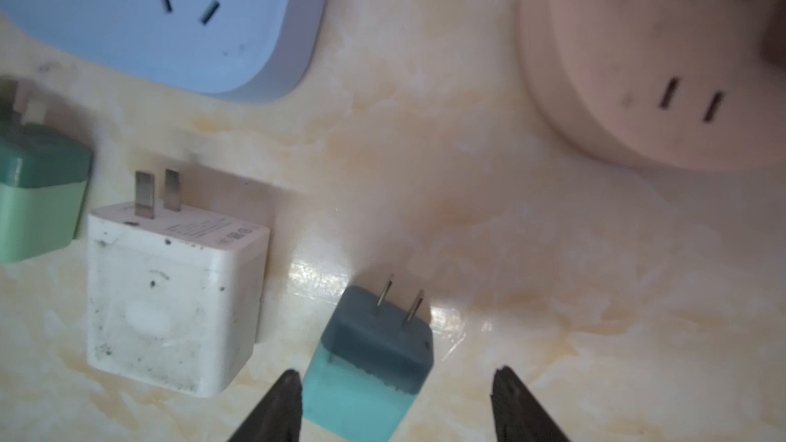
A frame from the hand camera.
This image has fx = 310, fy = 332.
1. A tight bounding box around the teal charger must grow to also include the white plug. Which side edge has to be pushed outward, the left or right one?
left
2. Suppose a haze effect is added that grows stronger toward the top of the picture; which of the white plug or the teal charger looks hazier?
the white plug
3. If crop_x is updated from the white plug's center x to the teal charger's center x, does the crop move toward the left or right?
right
